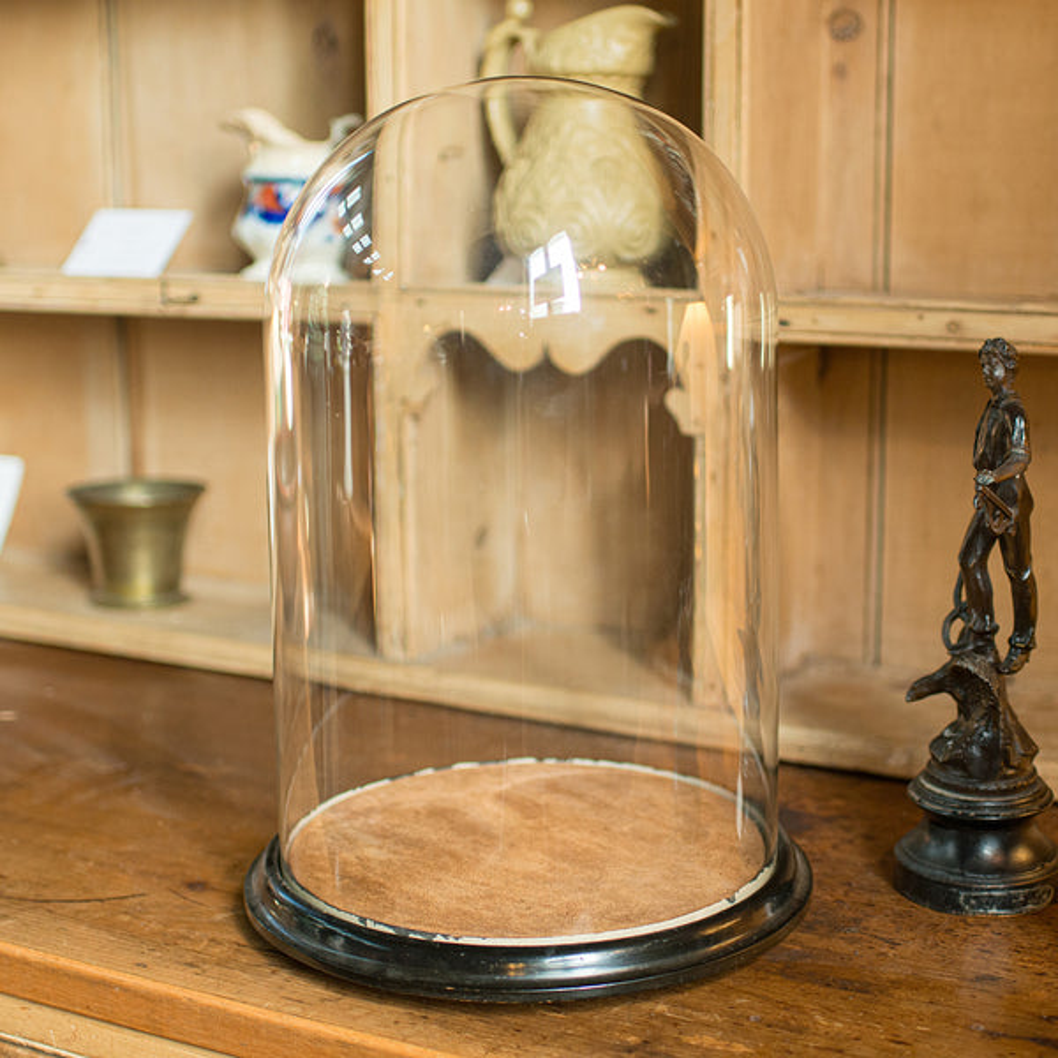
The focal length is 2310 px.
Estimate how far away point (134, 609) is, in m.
1.722
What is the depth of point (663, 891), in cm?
118.6
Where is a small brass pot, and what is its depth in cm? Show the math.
Position in the image: (136, 538)
Edges: (136, 478), (136, 605)
Span in pixels = 605 − 478 = 127 px
Real span ≈ 9.5 cm
Distance = focal length × real span / span in pixels = 2310 × 9.5 / 127 = 172.8 cm
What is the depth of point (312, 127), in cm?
172.1
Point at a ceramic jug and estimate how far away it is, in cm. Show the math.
Position in the image: (283, 189)
Edges: (267, 111), (298, 277)
Span in pixels = √((298 − 267)² + (277 − 111)²) = 169 px
Real span ≈ 12.0 cm
Distance = focal length × real span / span in pixels = 2310 × 12.0 / 169 = 164.0 cm
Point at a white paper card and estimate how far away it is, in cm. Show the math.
Position in the image: (127, 242)
Edges: (62, 267), (189, 223)
Span in pixels = √((189 − 62)² + (267 − 223)²) = 134 px
Real span ≈ 9.9 cm
Distance = focal length × real span / span in pixels = 2310 × 9.9 / 134 = 170.7 cm
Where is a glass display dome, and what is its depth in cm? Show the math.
Position in the image: (522, 558)
Edges: (522, 78), (529, 995)
Span in pixels = √((529 − 522)² + (995 − 78)²) = 917 px
Real span ≈ 52.1 cm
Distance = focal length × real span / span in pixels = 2310 × 52.1 / 917 = 131.2 cm
